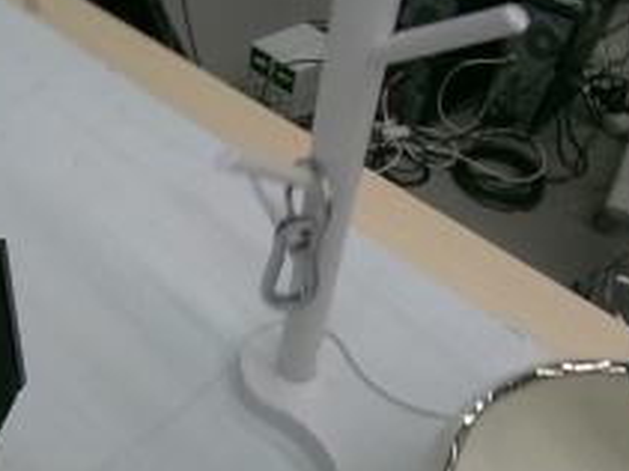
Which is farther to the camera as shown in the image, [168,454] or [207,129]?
[207,129]

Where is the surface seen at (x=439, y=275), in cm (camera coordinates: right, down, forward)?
(7.9, 2.6, 42.2)

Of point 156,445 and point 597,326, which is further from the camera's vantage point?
point 597,326

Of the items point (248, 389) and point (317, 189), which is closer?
point (317, 189)

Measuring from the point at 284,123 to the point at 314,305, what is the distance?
264mm

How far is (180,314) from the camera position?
34.8 centimetres

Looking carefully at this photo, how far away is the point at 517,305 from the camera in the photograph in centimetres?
41.1

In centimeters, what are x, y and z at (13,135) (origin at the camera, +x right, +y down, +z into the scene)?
(-21.3, -7.1, 44.1)

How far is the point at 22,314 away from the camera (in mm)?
333

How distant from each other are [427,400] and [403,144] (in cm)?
143.7

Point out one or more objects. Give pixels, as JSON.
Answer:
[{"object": "small metal clasp", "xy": [293, 254]}]

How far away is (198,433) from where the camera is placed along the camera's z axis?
0.982ft

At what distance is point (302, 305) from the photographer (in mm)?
281

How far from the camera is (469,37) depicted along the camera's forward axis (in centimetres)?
17.8

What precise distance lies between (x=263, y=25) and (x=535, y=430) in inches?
79.56

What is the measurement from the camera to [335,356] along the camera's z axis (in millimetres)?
333

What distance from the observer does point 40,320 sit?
0.332m

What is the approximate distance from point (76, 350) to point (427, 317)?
19.1 cm
